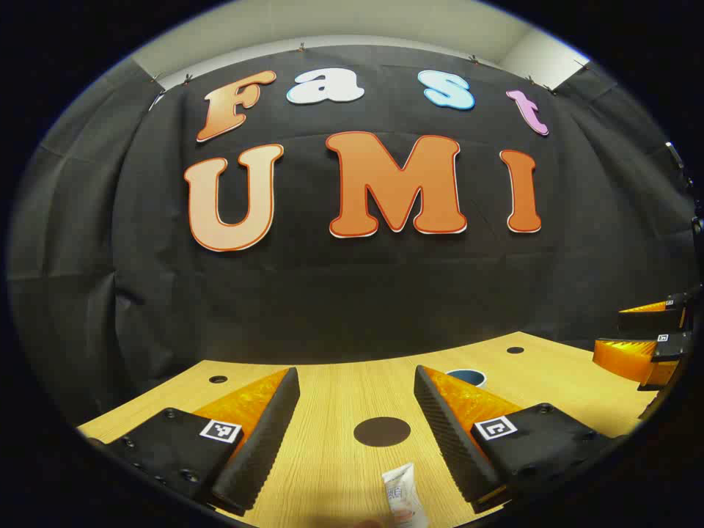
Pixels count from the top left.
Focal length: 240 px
Estimate the real-world distance between the spot at pixel (x=195, y=120) and the spot at pixel (x=490, y=324). 114.8cm
how far is the spot at pixel (x=471, y=380) from the spot at pixel (x=394, y=334) in real life 31.0cm
How far does the spot at pixel (x=556, y=270) sit from the spot at pixel (x=543, y=185)? 29.4cm
